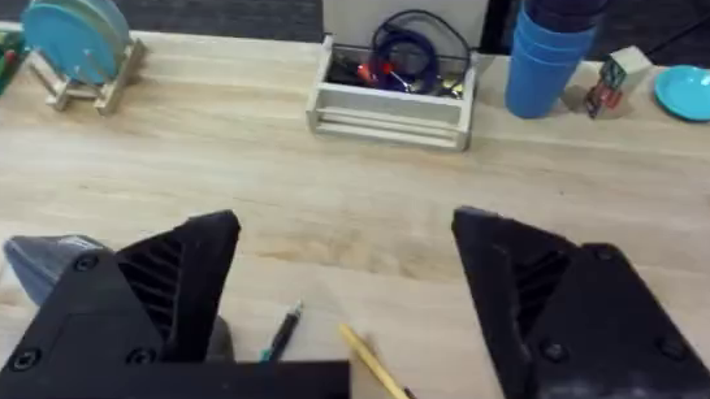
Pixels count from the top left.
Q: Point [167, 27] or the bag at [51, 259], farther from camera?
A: point [167, 27]
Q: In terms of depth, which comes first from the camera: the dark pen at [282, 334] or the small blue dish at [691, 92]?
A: dark pen
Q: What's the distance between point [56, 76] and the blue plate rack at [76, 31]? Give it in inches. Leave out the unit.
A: 3.5
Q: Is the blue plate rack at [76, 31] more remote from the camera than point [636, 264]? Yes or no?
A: Yes.
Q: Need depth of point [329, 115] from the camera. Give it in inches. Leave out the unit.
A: 22.1
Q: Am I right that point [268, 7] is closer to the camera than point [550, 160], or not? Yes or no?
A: No.
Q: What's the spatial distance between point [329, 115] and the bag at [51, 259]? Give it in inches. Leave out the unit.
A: 12.5
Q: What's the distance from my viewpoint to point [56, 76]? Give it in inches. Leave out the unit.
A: 24.0
